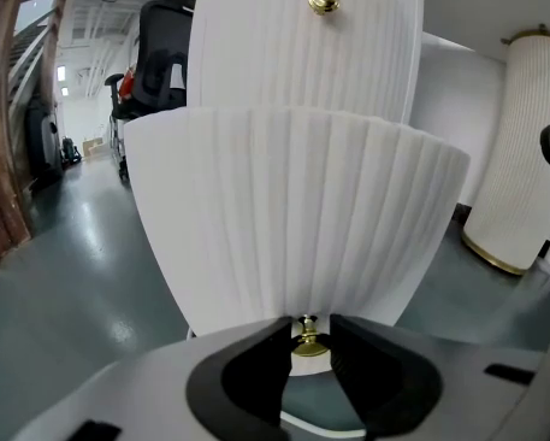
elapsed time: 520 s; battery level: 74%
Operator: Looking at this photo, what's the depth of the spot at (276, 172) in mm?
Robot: 72
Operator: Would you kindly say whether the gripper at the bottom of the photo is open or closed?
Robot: The gripper looks nearly closed, with its black fingertips on either side of a small brass knob.
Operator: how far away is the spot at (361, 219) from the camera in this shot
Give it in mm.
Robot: 81
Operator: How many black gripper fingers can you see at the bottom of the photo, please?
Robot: There are two black gripper fingers.
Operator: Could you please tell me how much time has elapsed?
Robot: 520 s
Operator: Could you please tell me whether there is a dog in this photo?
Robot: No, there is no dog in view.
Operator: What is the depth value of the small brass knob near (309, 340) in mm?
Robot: 94
